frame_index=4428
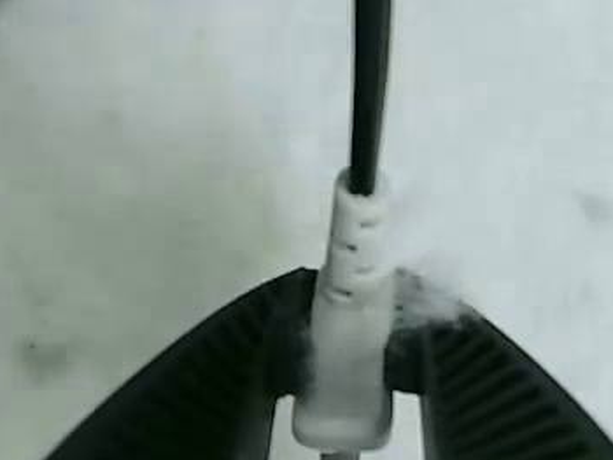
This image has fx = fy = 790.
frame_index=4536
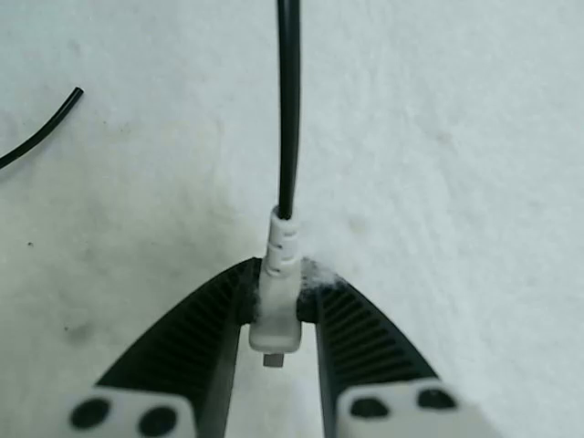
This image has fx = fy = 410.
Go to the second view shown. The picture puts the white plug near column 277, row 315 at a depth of 12.6 centimetres.
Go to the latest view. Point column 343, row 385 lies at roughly 8.7 centimetres from the camera.
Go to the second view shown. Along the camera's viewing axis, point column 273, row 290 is 12.4 centimetres out.
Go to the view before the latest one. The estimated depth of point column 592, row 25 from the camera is 16.7 centimetres.
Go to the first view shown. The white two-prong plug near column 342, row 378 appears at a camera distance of 12.4 centimetres.
